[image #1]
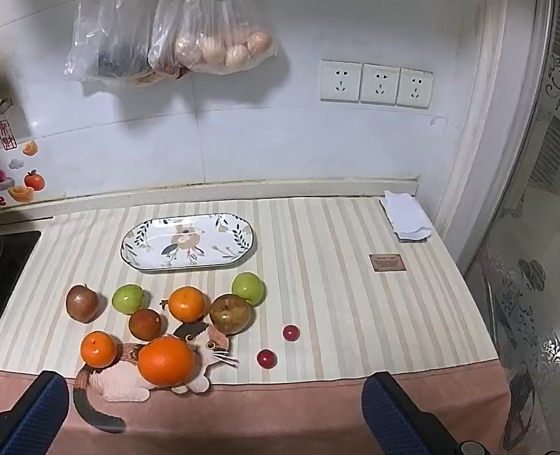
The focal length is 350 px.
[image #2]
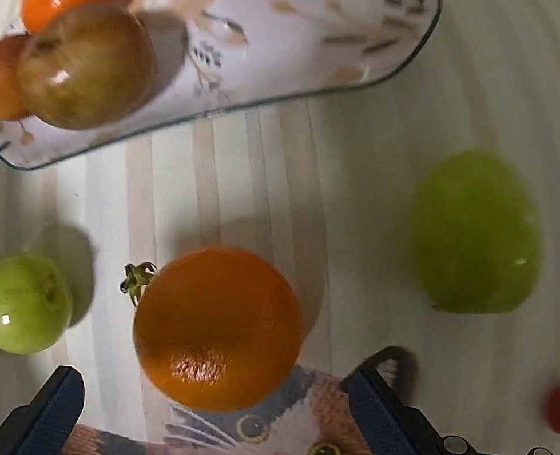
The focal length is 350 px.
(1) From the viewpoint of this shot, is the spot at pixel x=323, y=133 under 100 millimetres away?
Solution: no
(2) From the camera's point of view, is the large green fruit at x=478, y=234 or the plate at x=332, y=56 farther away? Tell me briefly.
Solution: The farther one is the plate.
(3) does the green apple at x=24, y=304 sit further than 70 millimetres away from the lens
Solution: yes
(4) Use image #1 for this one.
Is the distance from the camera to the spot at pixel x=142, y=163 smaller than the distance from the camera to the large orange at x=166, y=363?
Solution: no
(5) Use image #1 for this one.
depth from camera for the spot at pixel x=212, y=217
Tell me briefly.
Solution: Estimated at 772 millimetres.
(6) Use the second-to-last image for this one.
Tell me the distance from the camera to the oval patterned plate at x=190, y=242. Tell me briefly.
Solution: About 728 millimetres from the camera.
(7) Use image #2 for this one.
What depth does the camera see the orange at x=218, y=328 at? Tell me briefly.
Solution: Roughly 109 millimetres from the viewpoint.
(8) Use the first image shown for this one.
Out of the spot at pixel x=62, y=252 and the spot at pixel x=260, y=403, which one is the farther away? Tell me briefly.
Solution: The spot at pixel x=62, y=252, it's more distant.
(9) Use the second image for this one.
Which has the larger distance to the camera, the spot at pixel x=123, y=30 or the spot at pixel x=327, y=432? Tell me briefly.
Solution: The spot at pixel x=327, y=432.
